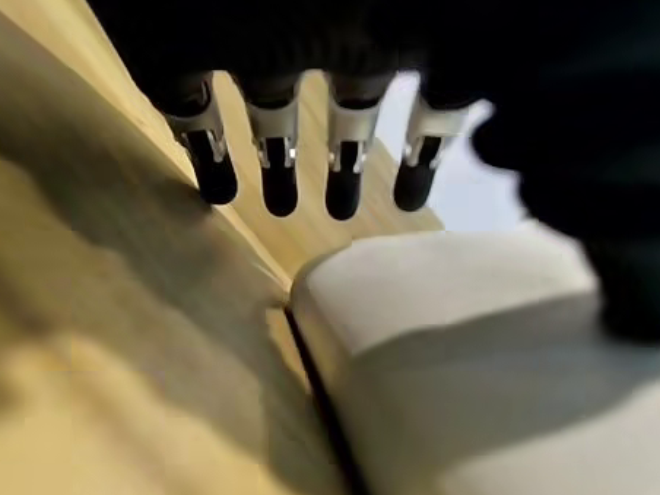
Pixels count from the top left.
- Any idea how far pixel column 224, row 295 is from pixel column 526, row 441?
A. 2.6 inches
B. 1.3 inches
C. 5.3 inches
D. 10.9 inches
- A.
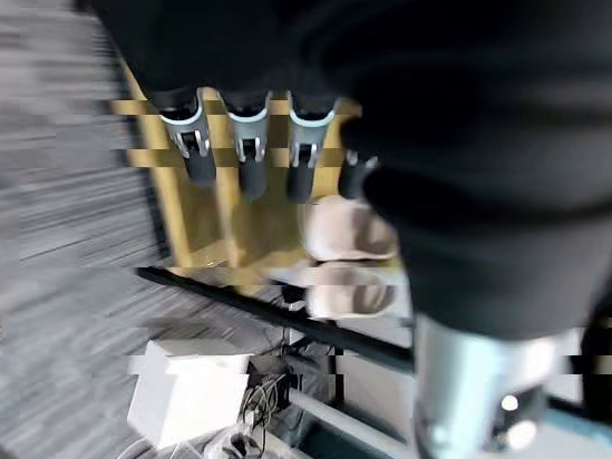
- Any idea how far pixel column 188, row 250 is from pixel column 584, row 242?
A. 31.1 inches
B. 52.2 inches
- A.
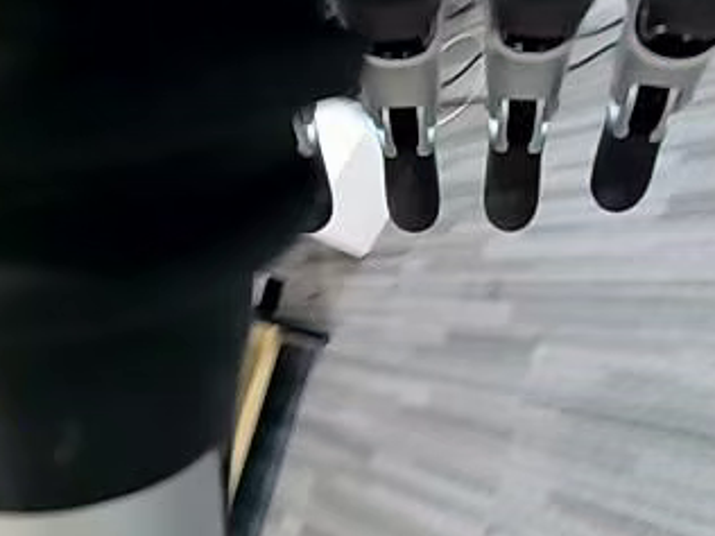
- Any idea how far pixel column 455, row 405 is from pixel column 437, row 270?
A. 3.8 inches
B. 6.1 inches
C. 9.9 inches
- C.
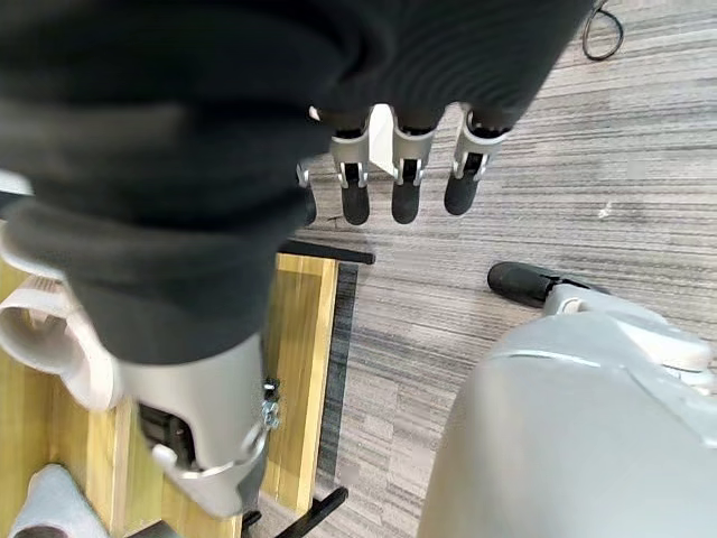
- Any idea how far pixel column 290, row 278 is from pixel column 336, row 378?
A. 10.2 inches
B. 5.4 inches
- A.
